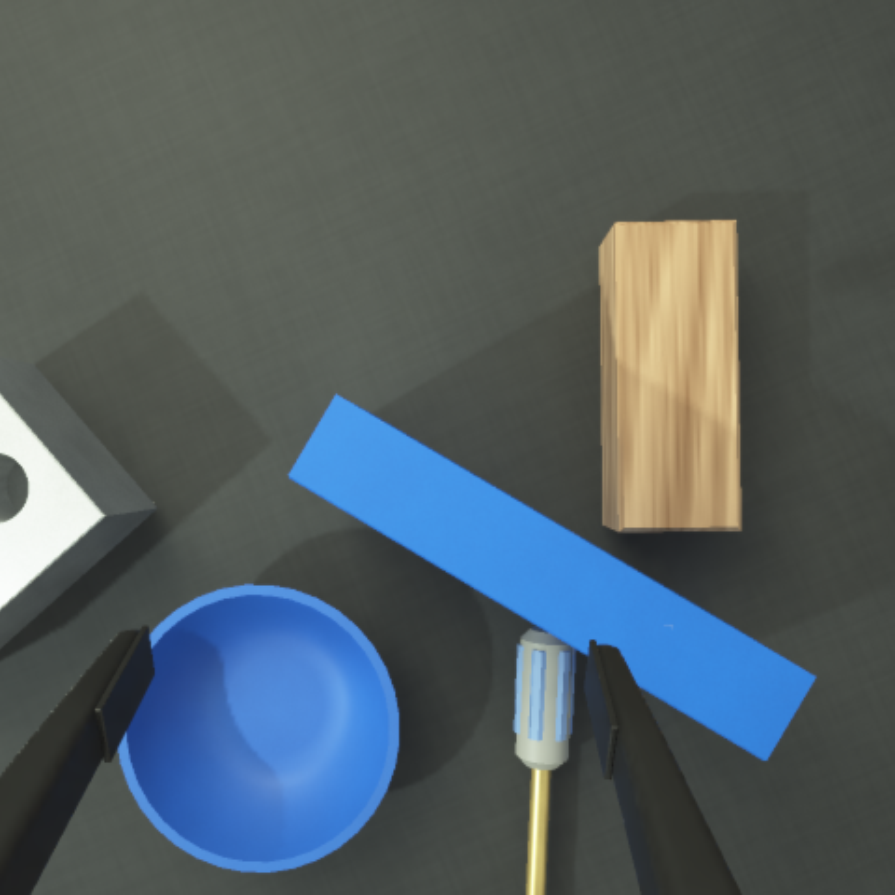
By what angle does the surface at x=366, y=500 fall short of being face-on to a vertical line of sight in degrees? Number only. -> 0
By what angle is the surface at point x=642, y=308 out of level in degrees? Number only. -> 0
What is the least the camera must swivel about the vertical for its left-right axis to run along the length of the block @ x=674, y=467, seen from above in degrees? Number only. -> 90
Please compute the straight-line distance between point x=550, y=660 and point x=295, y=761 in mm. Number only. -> 89
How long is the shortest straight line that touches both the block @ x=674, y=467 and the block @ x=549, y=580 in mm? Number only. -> 7
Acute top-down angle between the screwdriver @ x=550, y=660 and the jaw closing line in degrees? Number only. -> 89
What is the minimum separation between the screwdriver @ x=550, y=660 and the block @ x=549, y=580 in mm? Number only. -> 5
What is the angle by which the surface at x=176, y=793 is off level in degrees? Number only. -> 63
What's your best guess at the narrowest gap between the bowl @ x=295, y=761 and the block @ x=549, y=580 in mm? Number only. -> 32
